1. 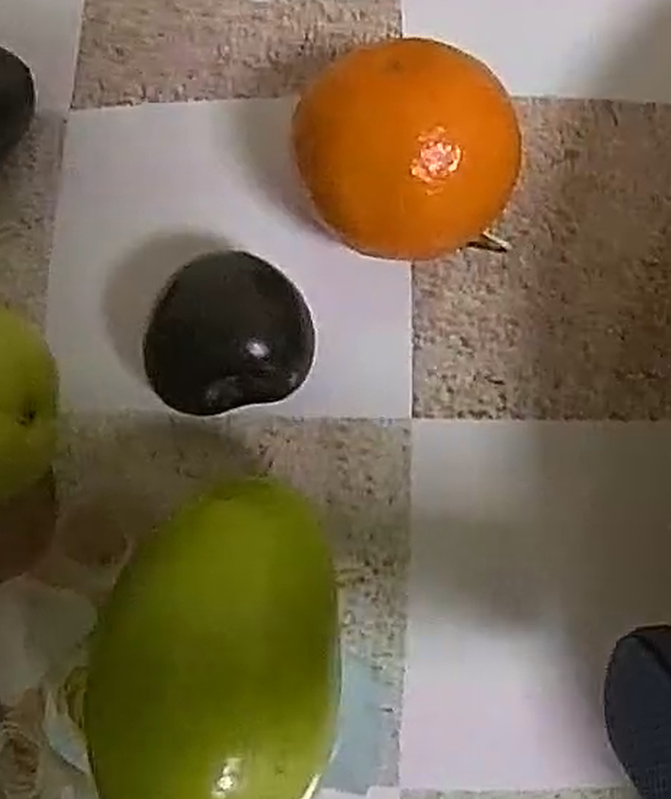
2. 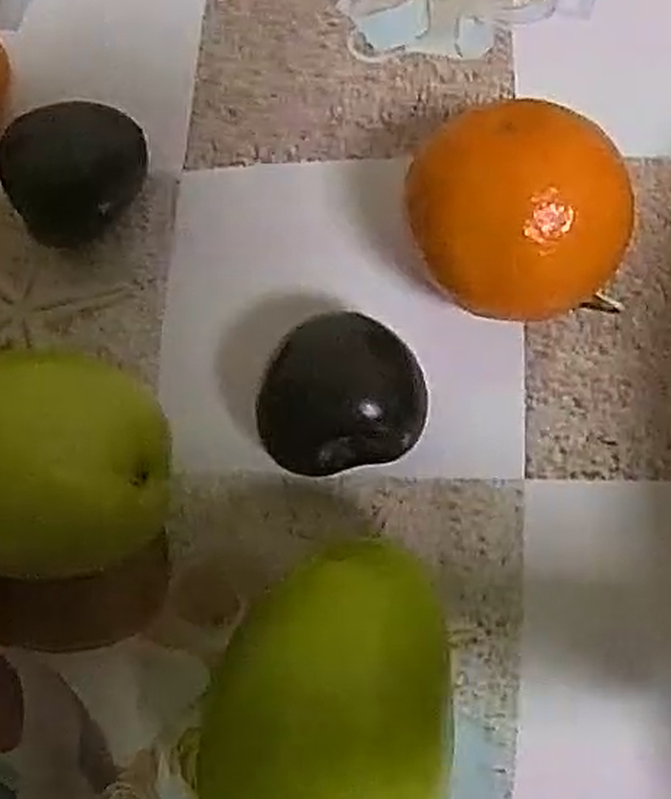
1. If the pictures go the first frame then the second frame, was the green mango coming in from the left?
yes
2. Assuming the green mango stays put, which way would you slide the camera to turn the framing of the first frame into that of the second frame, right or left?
left
